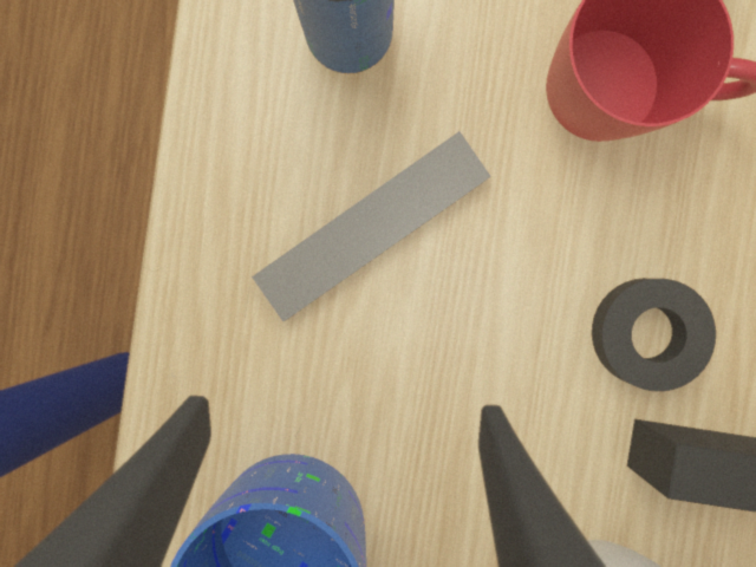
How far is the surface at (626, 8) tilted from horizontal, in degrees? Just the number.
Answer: 83
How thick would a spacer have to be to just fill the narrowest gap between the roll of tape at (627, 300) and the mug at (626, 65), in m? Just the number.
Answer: 0.082
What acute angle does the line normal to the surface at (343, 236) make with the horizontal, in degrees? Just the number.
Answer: 90
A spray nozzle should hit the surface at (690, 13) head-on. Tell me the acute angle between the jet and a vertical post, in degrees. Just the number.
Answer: 86
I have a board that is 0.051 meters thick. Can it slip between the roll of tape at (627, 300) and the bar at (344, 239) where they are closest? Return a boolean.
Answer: true
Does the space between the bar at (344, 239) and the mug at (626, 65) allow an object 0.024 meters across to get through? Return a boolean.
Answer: true
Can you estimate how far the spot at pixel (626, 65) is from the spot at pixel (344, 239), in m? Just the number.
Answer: 0.199
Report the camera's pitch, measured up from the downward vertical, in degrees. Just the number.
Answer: 1
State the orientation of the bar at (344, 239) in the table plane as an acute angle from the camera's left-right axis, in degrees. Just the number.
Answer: 35
